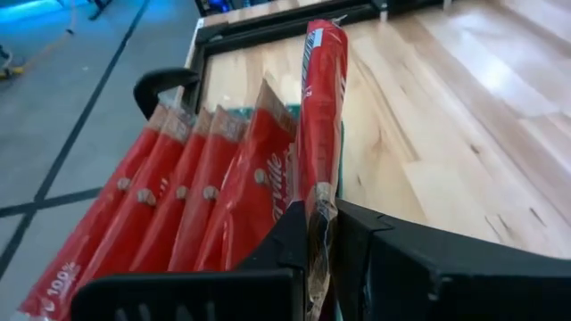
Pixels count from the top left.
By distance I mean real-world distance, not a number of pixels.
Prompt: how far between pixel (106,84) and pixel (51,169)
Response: 89.6 centimetres

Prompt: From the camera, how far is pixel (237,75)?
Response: 44.5 centimetres

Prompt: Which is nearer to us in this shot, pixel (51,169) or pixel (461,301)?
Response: pixel (461,301)

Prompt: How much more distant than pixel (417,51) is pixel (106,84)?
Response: 181.5 centimetres

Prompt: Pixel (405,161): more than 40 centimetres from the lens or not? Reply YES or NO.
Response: NO

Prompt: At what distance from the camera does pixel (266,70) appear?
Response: 43.8 centimetres

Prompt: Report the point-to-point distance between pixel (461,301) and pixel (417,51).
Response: 44.9 centimetres

